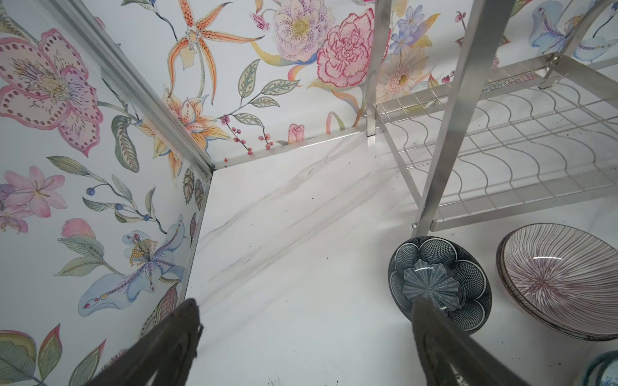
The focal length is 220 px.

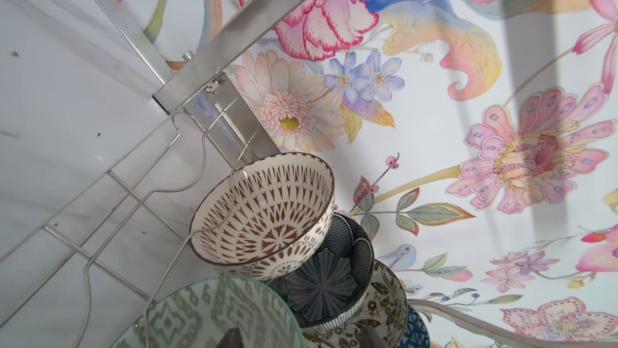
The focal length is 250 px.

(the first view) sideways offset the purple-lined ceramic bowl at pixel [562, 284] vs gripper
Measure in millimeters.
324 millimeters to the right.
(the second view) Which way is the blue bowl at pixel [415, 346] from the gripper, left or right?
Right.
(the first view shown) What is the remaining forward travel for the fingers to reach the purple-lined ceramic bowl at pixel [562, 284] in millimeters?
126 millimeters.
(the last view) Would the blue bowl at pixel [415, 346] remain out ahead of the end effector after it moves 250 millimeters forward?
No.
